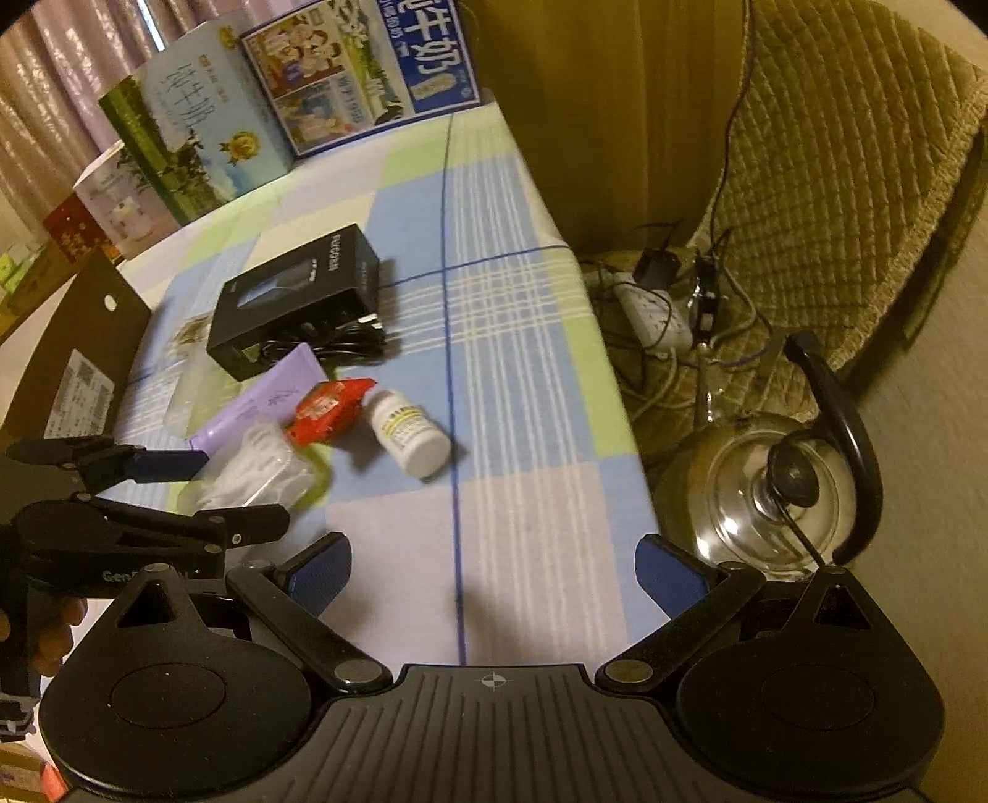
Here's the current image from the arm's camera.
After an up-down flip of the picture, where would the metal kettle sit relative to the small white pill bottle located at (420, 447): left or right?
[1] right [2] left
Answer: [1] right
Hooking the black box located at (320, 285) and towing it leftward across the picture would take it which way, away from the centre or toward the centre?
[1] away from the centre [2] toward the centre
Answer: [1] away from the centre
If the metal kettle shifted slightly right in the frame, would the horizontal distance between the metal kettle and the small white pill bottle located at (420, 447) shrink?
[1] no [2] yes
Answer: [1] no
Suppose a robot must pull the black box located at (320, 285), not push it, so it lines up with the image centre. Which side of the black box located at (320, 285) should the gripper hold, right or left?
[1] left [2] right
Answer: [2] right
